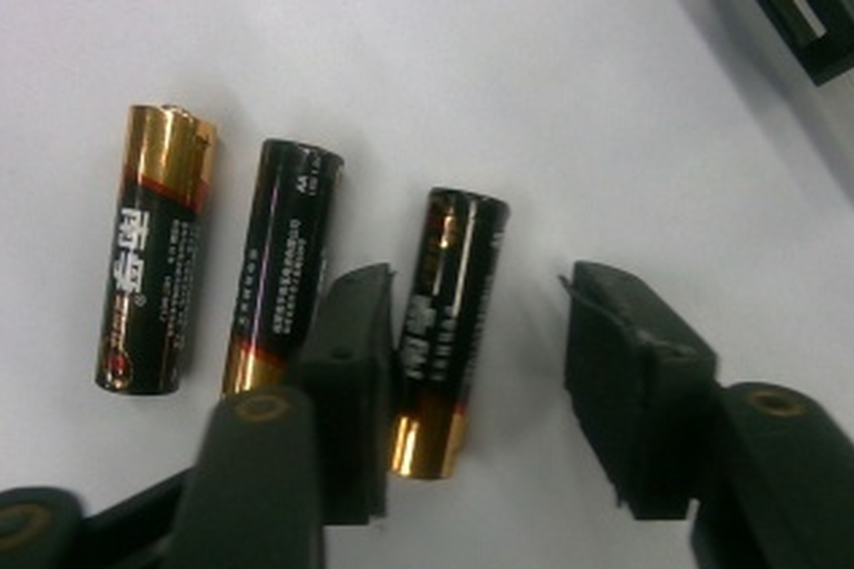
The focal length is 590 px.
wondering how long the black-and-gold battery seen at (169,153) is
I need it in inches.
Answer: Estimated 2 inches.
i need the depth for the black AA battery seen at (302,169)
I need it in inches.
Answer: I'd estimate 4 inches.
